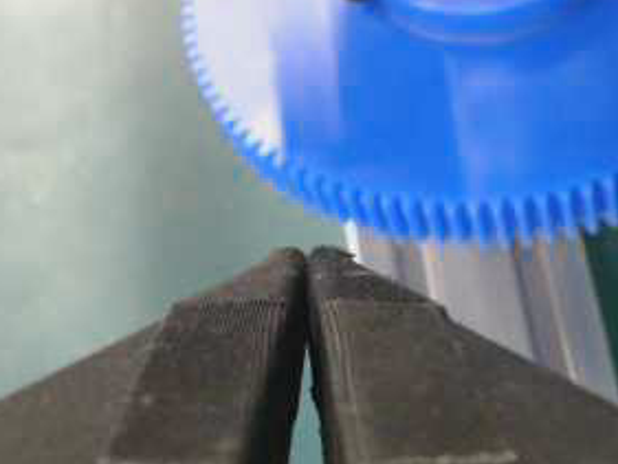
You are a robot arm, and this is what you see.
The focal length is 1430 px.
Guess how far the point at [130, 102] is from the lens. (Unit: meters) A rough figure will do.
0.43 metres
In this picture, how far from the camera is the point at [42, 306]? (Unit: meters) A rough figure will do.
0.40 metres
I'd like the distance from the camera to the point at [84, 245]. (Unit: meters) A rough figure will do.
0.41 metres
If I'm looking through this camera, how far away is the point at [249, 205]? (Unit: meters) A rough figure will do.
0.41 metres
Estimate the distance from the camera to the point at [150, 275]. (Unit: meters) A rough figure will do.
0.40 metres
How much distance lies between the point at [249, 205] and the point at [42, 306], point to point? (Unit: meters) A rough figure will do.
0.06 metres
